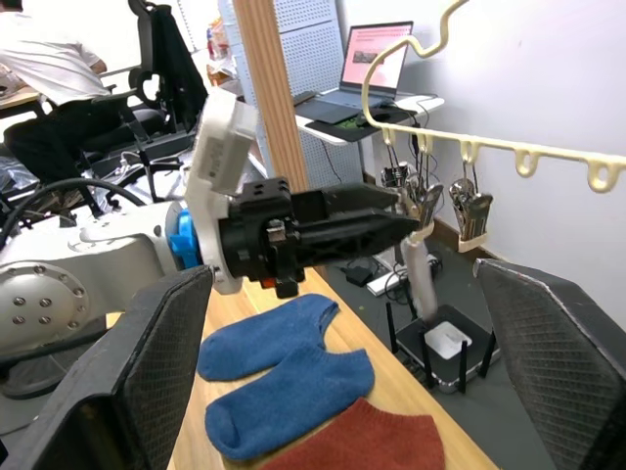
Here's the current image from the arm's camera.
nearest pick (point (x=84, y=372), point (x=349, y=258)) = point (x=84, y=372)
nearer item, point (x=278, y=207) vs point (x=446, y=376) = point (x=278, y=207)
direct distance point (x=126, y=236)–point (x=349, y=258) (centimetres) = 13
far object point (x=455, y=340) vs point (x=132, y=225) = point (x=455, y=340)
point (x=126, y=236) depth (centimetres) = 22
